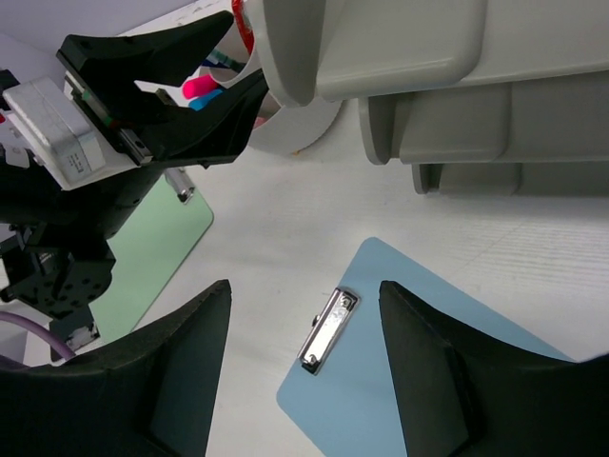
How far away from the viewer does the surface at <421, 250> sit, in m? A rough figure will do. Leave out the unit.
0.35
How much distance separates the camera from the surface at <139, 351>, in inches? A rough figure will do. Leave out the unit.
3
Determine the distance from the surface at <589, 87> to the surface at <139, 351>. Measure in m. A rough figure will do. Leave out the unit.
0.24
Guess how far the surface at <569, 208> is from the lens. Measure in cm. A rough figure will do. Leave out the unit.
29
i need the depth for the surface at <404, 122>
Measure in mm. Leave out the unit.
245
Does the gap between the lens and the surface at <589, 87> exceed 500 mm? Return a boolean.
False
